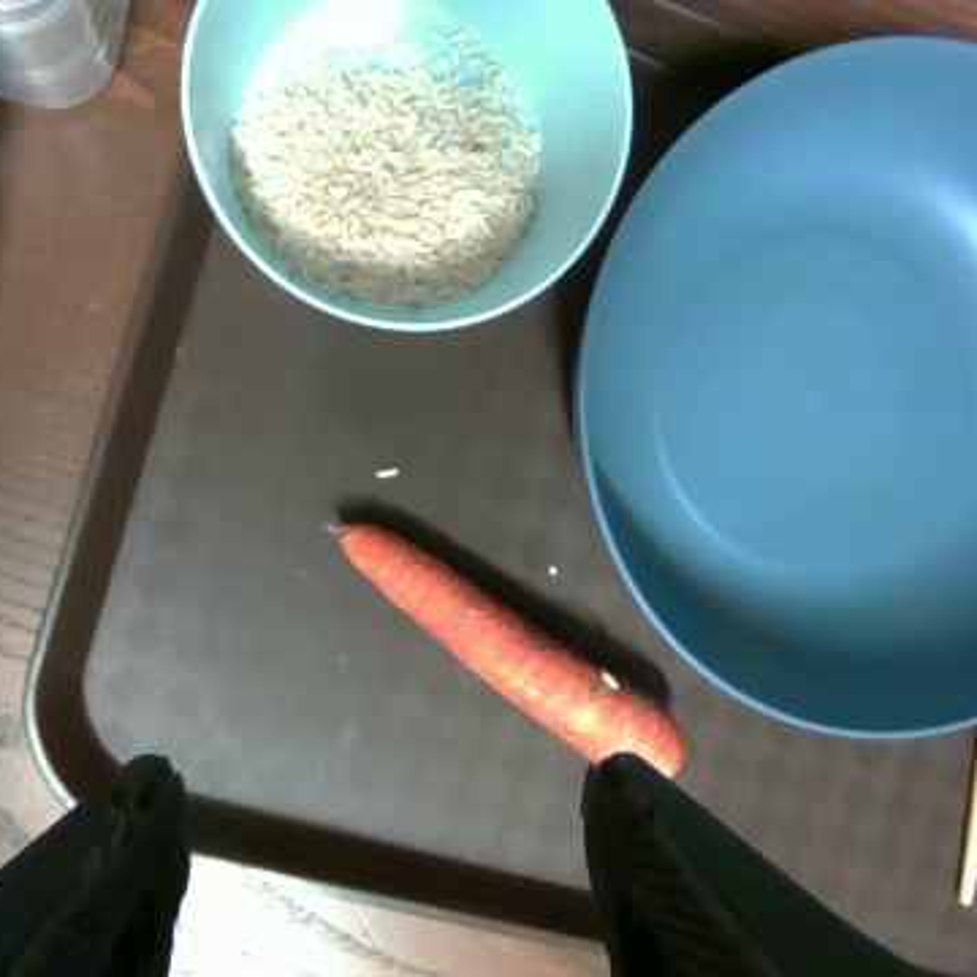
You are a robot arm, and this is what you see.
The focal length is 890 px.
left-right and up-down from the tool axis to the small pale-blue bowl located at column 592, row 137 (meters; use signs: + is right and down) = [0.06, -0.05]
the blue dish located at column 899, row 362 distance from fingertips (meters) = 0.28
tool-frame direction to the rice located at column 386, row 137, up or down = up
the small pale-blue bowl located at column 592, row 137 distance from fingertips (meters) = 0.21
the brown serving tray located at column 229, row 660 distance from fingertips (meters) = 0.19
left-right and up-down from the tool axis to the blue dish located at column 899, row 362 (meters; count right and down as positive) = [0.18, 0.02]
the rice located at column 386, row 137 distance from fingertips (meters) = 0.22
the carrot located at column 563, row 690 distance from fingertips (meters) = 0.18
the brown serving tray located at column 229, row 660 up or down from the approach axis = down
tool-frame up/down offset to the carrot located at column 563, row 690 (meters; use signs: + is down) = 0.10
